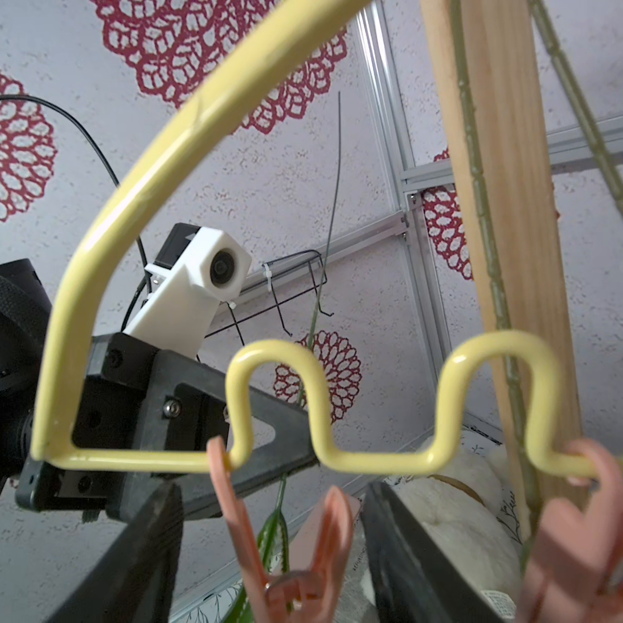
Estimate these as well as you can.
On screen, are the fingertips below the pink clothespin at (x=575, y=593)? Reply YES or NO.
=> NO
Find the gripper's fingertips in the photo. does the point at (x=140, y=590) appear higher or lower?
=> lower
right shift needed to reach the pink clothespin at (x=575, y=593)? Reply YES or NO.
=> YES
